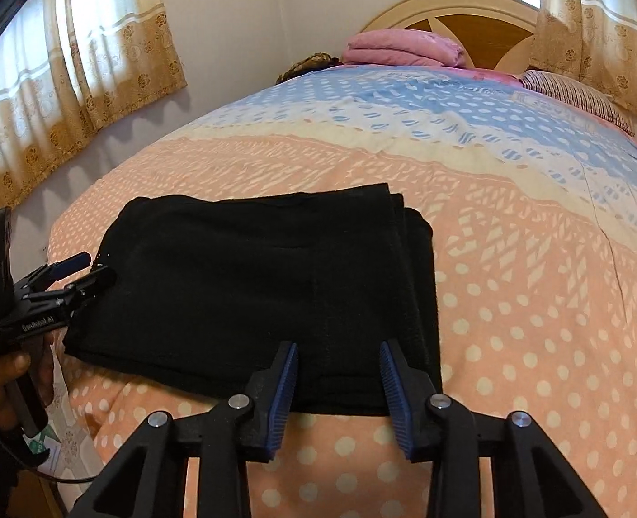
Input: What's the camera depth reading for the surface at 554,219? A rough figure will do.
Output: 19 centimetres
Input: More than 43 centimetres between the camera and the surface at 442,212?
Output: No
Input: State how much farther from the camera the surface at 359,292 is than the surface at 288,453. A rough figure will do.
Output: 3 centimetres
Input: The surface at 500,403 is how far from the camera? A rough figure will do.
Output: 9 centimetres
